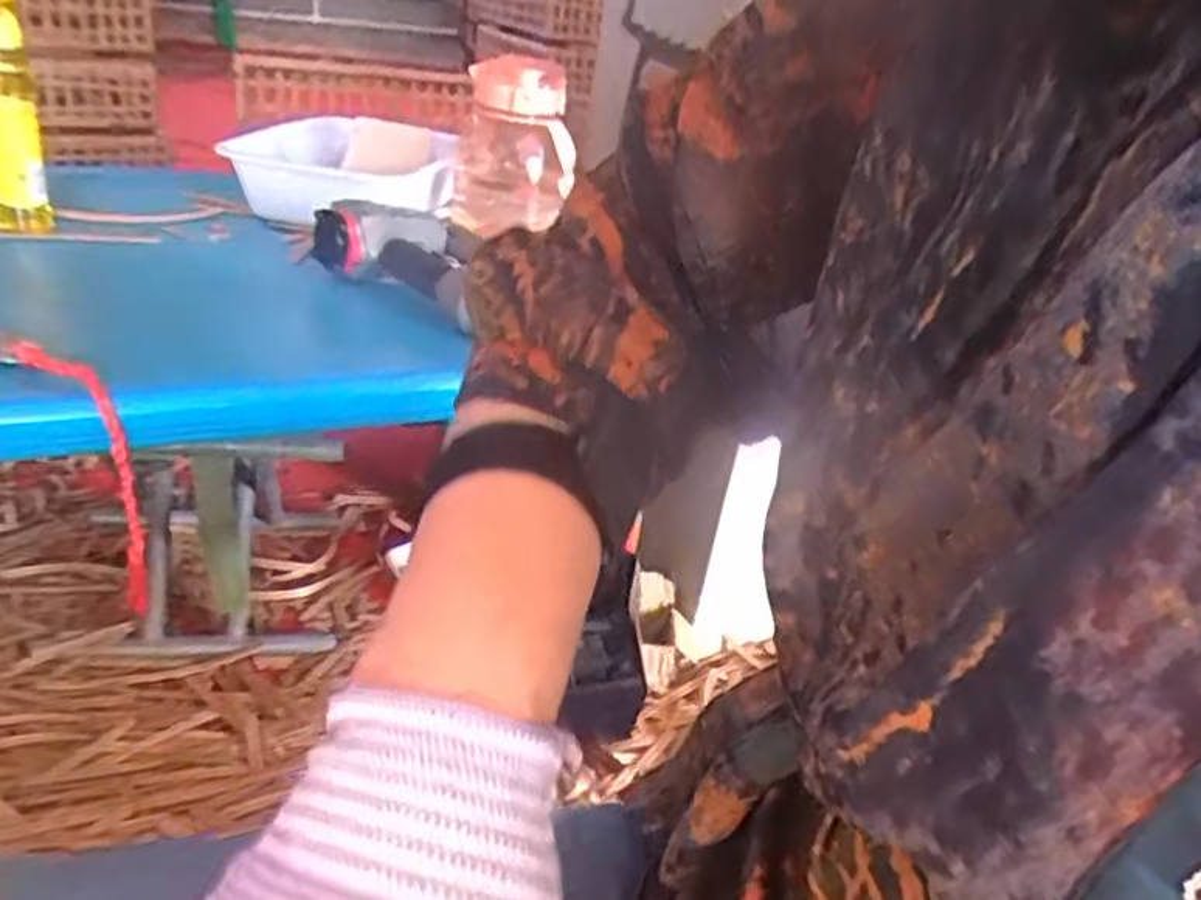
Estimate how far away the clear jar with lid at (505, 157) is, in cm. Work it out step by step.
Opposite edges: (515, 53), (492, 237)
Physical span: about 18.5 cm
Span in the image = sqrt((515 - 492)^2 + (237 - 53)^2) = 185 px
Focal length: about 910 px
Distance = focal length * physical span / span in the image = 910 * 18.5 / 185 = 91.0 cm
